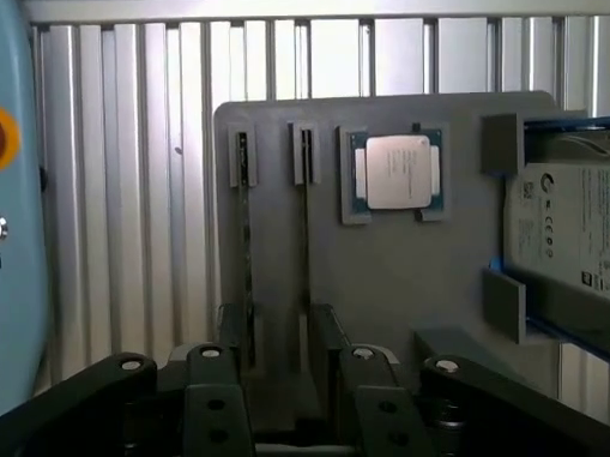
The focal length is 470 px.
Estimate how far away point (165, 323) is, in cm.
30.3
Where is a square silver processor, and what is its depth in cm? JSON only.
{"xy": [398, 166], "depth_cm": 27.4}
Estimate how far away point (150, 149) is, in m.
0.300
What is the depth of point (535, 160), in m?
0.252
